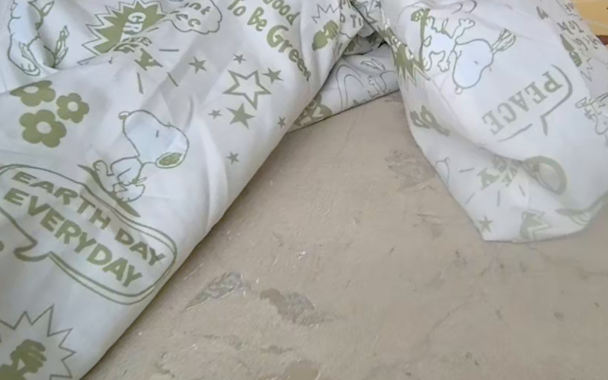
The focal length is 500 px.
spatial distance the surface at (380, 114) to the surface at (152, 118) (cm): 17.1
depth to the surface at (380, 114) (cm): 38.1
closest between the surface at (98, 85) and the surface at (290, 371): surface at (290, 371)
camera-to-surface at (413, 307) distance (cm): 24.5
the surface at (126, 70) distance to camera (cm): 27.8
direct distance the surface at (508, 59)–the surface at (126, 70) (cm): 19.7
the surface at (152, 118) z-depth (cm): 27.8
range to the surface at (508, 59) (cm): 25.2
